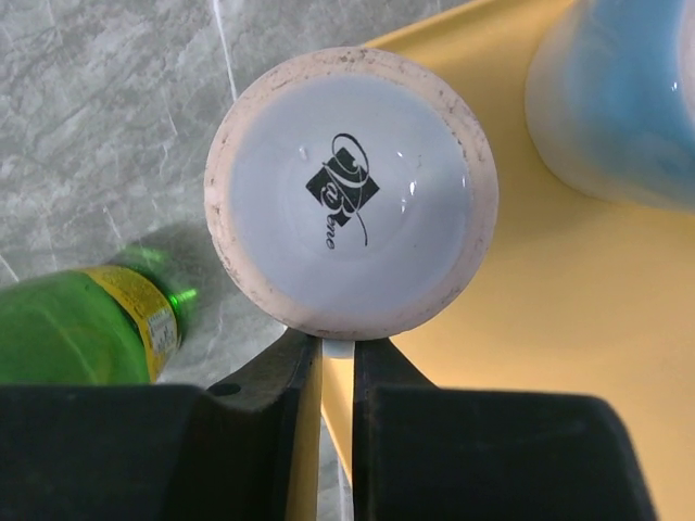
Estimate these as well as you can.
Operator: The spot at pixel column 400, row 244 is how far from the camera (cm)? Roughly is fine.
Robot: approx. 10 centimeters
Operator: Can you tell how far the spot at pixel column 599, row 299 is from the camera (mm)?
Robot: approx. 190 millimeters
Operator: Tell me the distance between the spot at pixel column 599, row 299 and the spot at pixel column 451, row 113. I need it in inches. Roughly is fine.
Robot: approx. 6 inches
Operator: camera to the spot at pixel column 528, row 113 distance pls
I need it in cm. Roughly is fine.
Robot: approx. 17 centimeters
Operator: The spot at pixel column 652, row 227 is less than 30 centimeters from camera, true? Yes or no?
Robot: yes
